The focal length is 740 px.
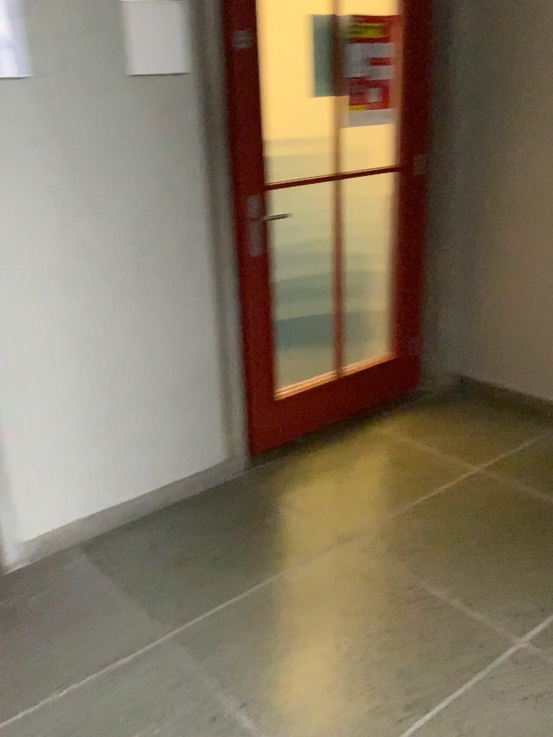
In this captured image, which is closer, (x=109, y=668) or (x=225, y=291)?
(x=109, y=668)

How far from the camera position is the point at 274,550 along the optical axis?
8.16 feet

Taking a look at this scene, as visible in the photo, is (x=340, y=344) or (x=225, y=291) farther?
(x=340, y=344)

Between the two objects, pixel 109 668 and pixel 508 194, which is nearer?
pixel 109 668

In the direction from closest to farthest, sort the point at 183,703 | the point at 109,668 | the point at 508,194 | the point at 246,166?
the point at 183,703 → the point at 109,668 → the point at 246,166 → the point at 508,194

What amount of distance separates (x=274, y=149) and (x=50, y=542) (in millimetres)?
1646

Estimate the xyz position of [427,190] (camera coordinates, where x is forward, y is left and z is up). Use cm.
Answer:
(344, -70, 82)

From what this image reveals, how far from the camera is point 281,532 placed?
2.59 meters

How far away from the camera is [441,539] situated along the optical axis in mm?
2503

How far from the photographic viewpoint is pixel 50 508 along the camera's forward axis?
8.24 ft

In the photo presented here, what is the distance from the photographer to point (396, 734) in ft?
5.71

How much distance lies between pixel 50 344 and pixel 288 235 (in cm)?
108

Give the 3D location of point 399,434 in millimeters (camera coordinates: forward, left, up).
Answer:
(3284, -546, -294)

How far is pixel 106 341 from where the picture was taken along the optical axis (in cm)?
250

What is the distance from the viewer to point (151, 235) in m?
2.51

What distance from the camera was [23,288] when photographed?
2270 mm

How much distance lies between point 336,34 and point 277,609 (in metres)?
2.14

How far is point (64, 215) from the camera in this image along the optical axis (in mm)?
2292

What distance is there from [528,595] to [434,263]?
5.87ft

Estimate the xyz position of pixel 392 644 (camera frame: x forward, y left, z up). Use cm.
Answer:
(203, -32, -76)

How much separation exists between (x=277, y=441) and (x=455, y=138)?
5.18 ft

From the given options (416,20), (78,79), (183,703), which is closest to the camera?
(183,703)

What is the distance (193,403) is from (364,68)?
4.98ft
